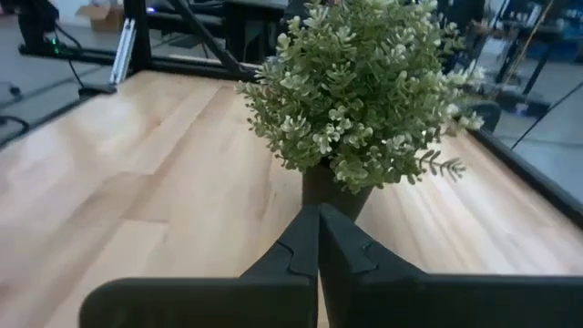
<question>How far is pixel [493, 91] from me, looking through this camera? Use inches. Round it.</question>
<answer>166 in.</answer>
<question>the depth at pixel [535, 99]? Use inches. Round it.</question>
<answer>143 in.</answer>
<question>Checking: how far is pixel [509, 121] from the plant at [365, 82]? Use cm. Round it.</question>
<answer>415 cm.</answer>
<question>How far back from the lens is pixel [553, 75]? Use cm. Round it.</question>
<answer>503 cm.</answer>
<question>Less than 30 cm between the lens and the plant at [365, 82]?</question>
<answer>Yes.</answer>
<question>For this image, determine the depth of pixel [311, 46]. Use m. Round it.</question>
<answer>0.22 m.</answer>
